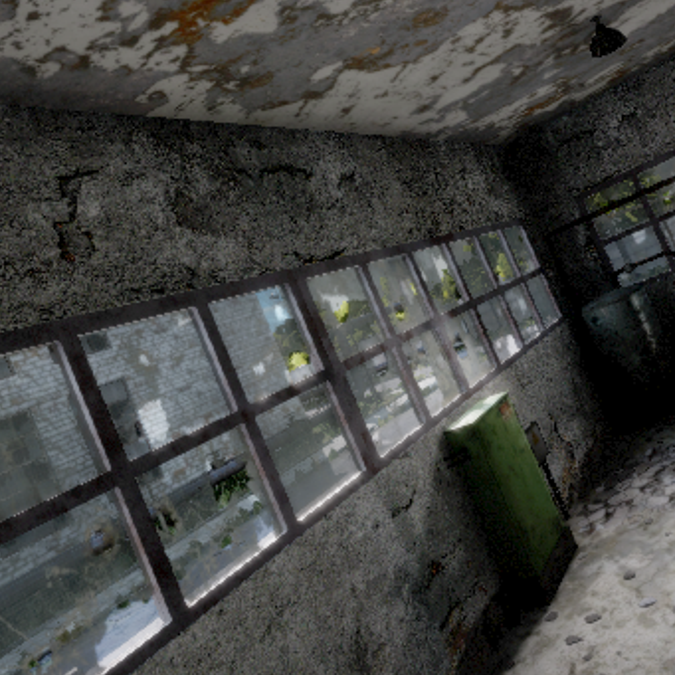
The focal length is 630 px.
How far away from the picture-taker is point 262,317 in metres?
40.9

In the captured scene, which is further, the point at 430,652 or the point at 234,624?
the point at 430,652

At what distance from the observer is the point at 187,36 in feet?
17.2

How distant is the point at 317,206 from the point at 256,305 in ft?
109

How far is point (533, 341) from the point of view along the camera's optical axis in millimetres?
11830

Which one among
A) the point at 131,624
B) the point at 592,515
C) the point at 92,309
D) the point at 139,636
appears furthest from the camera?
the point at 131,624

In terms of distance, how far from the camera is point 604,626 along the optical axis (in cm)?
711

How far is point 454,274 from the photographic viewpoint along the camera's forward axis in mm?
10435

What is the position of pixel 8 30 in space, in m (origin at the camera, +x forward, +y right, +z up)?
(4.49, -2.17, 2.10)

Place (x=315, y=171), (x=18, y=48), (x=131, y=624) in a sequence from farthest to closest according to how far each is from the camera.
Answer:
(x=131, y=624) > (x=315, y=171) > (x=18, y=48)

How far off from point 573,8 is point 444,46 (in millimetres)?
1917

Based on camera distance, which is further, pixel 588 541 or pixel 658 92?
pixel 658 92

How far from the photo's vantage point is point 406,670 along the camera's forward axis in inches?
262

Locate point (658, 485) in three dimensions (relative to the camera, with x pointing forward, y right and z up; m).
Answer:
(9.63, 5.10, -2.33)

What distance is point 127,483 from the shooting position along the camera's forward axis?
5.23 metres

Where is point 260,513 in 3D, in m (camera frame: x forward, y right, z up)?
(23.03, -2.39, -5.84)

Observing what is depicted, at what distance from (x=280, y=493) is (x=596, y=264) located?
1044 centimetres

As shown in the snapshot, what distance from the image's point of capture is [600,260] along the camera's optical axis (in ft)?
45.0

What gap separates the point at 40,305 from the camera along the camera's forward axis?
5.12m

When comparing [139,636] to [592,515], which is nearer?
[592,515]

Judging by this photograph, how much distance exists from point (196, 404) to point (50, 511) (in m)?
31.2

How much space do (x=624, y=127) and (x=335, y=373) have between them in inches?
380

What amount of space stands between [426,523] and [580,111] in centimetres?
1013
